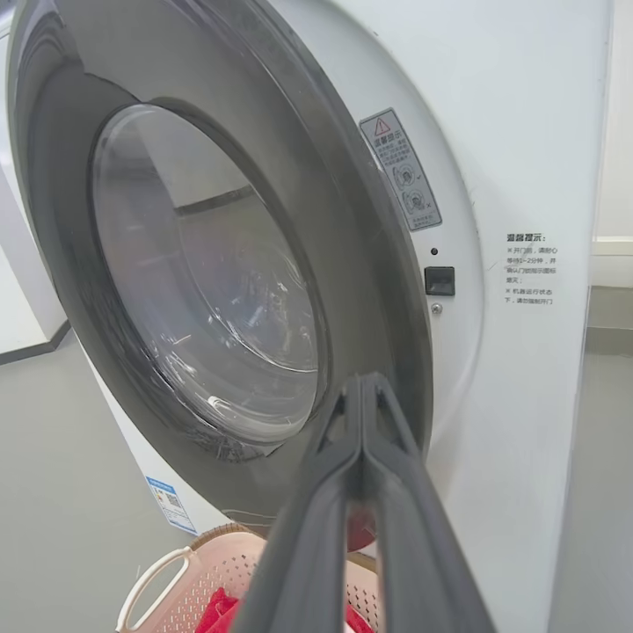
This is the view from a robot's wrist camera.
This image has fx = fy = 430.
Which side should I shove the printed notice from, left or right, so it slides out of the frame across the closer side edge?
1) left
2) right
1
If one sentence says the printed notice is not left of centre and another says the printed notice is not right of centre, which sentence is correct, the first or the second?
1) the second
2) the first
2
